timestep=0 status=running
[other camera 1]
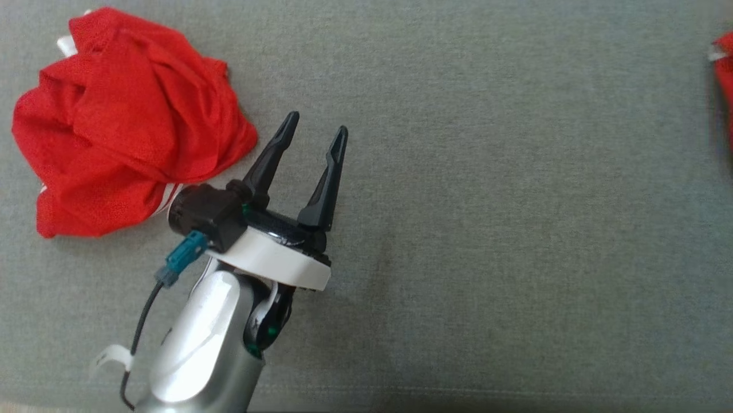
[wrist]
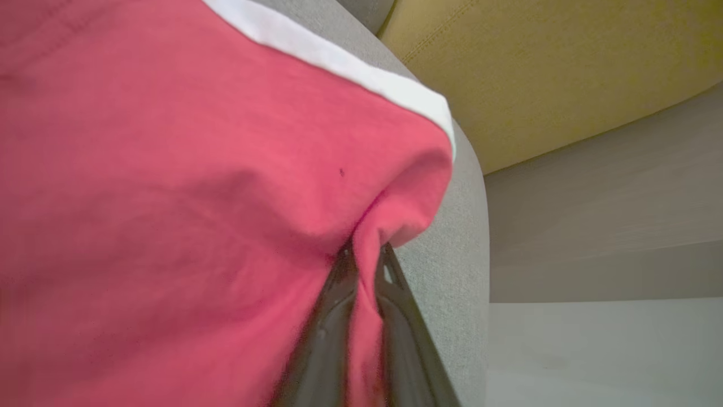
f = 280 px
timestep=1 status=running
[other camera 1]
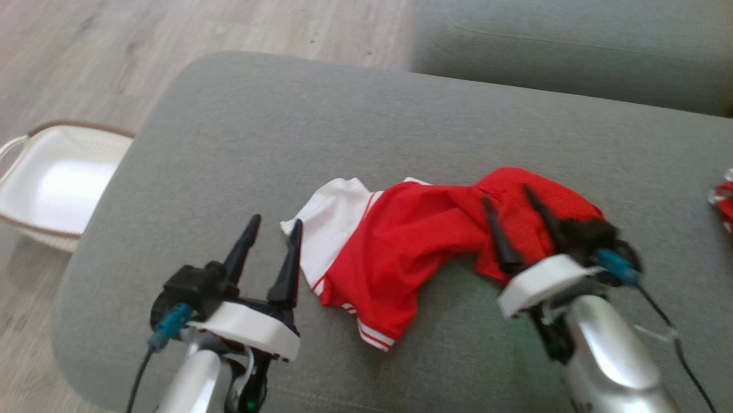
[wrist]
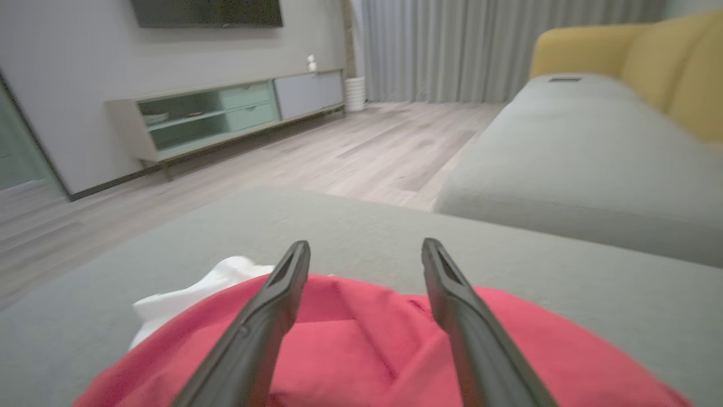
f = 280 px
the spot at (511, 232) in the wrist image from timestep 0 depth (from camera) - 48.2 centimeters
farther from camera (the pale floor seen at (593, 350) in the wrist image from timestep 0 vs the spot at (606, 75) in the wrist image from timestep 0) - the pale floor seen at (593, 350) in the wrist image from timestep 0
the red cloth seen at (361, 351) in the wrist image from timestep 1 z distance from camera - 17.0 centimeters
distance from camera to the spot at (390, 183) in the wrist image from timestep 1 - 142.2 centimeters
